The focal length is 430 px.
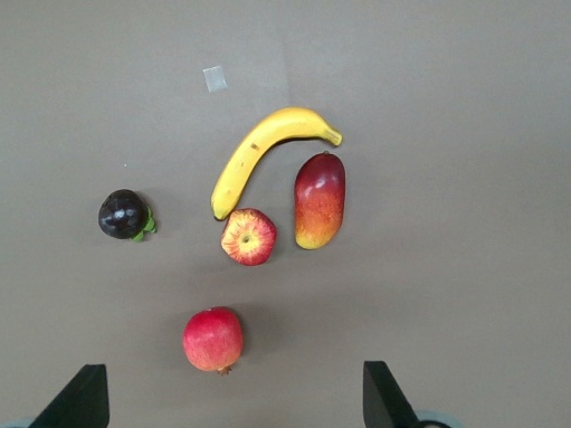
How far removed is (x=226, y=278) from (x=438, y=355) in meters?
0.32

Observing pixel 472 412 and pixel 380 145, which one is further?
pixel 472 412

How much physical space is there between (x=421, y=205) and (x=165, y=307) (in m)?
0.37

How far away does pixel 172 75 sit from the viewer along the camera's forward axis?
21.46 inches

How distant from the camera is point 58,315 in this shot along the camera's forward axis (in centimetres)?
58.5

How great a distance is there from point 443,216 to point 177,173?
357 mm

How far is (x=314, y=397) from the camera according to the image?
0.62 metres

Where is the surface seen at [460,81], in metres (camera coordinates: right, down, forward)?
(0.224, -0.171, 0.561)

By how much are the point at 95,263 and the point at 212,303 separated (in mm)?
169

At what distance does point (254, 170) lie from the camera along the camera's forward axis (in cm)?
56.8

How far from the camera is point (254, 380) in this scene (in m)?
0.61

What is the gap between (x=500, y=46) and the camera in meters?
0.56

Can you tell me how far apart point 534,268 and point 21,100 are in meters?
0.72

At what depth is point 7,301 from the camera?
579 mm

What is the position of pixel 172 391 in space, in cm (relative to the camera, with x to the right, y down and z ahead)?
(-16.0, 25.2, 60.8)

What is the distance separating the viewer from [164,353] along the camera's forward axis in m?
0.60

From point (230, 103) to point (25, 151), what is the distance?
279 millimetres

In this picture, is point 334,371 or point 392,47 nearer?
point 392,47

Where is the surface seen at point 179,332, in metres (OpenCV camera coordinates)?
(-0.148, 0.164, 0.596)

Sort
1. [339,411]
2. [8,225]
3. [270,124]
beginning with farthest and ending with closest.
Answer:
[339,411], [8,225], [270,124]

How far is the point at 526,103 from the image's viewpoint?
0.57m

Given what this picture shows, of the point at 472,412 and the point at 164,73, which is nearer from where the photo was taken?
the point at 164,73

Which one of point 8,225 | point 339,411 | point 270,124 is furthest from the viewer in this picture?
point 339,411
